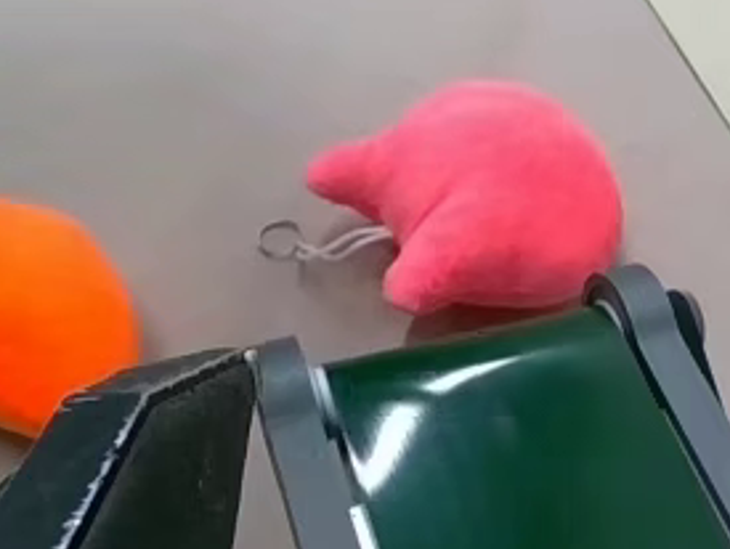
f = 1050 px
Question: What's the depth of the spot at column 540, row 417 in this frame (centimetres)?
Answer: 26.9 cm

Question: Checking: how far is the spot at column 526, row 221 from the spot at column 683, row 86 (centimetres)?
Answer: 15.6 cm

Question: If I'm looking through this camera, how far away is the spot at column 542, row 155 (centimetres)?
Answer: 34.2 cm

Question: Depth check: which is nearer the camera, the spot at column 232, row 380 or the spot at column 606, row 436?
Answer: the spot at column 232, row 380

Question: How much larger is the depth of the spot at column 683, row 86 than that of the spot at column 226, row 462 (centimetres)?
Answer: 34.9 cm

